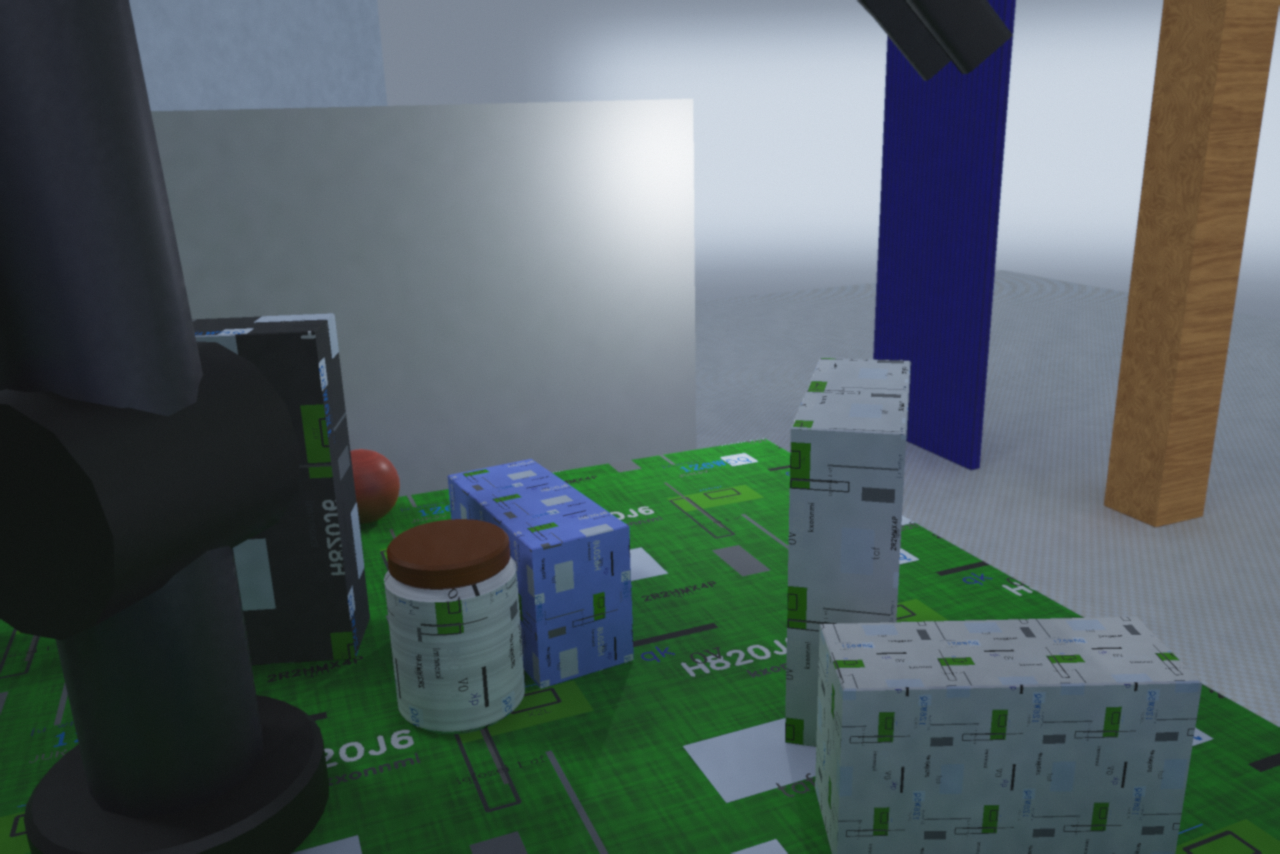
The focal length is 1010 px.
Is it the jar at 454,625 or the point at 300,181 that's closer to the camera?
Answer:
the jar at 454,625
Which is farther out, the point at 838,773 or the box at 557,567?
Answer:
the box at 557,567
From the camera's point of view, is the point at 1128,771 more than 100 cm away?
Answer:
nope
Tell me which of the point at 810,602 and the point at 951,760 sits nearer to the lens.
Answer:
the point at 951,760
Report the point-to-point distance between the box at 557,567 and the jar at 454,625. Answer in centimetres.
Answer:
8.0 cm
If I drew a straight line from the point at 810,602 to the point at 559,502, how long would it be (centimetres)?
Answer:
20.4 cm
